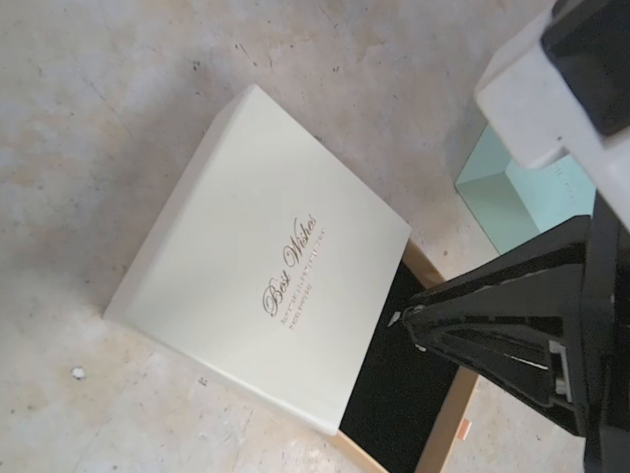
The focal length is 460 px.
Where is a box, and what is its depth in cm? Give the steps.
Position in the image: (273, 273)
Edge pixels: (266, 402), (385, 204)
Apparent size = √((385 − 266)² + (402 − 204)²) = 231 px
True size ≈ 9.0 cm
Distance from the camera = focal length × true size ÷ apparent size = 460 × 9.0 ÷ 231 = 17.9 cm
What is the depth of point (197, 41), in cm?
19.3
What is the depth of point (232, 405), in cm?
19.4
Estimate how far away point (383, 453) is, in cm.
21.4
